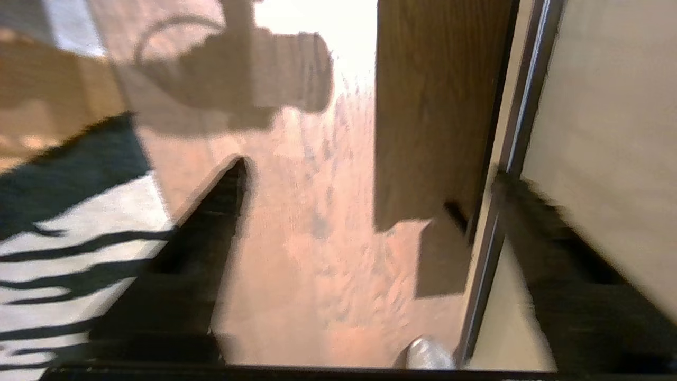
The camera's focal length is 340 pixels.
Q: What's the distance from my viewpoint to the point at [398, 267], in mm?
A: 629 millimetres
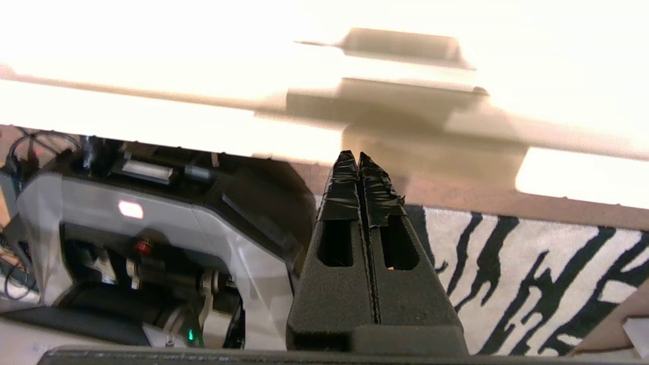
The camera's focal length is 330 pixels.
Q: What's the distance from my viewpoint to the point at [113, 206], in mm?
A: 458 millimetres
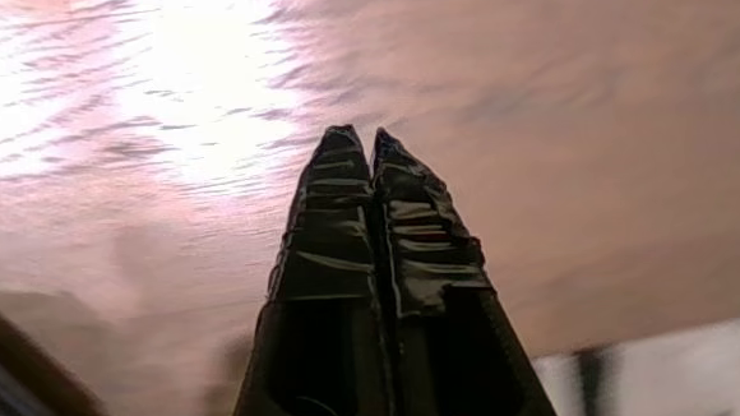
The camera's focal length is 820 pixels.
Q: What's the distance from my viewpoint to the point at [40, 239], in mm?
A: 681 millimetres
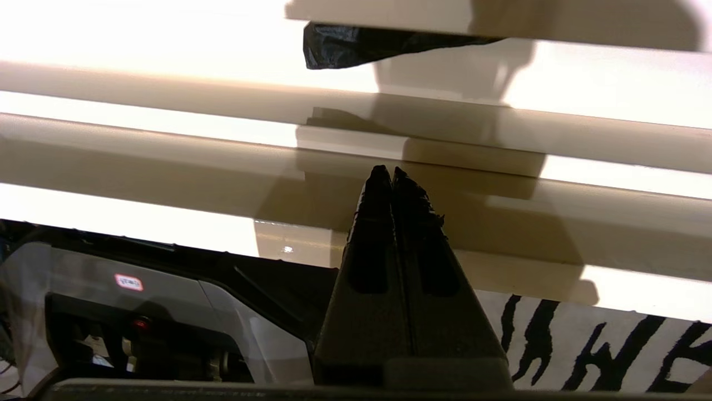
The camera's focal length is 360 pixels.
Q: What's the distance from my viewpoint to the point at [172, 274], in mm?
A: 421 millimetres
